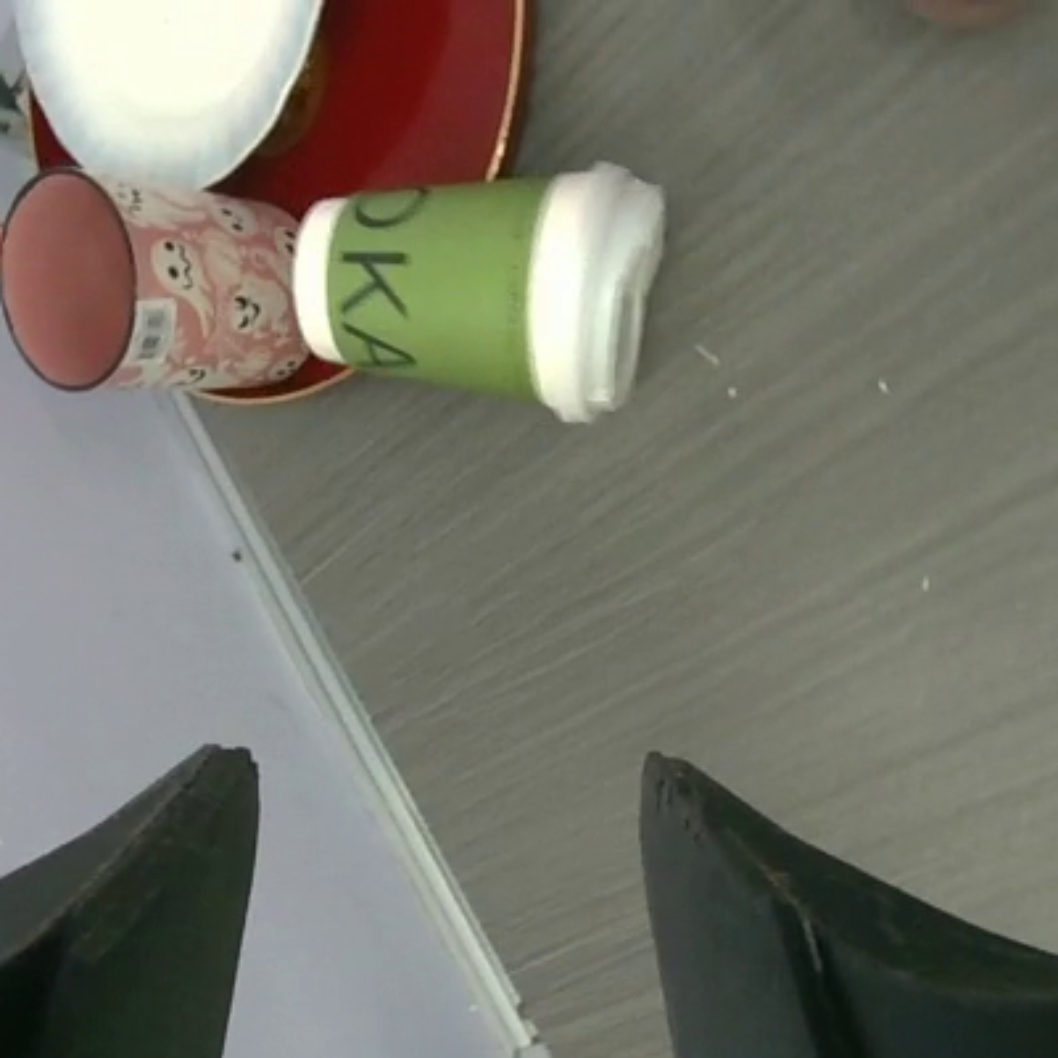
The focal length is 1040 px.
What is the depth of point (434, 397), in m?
0.476
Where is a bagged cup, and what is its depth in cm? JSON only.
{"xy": [505, 288], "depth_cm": 34.5}
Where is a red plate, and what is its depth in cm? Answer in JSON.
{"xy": [423, 77], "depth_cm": 44.0}
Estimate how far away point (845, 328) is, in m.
0.374
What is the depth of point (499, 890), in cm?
51.4
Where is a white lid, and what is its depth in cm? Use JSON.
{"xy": [600, 244], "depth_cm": 33.7}
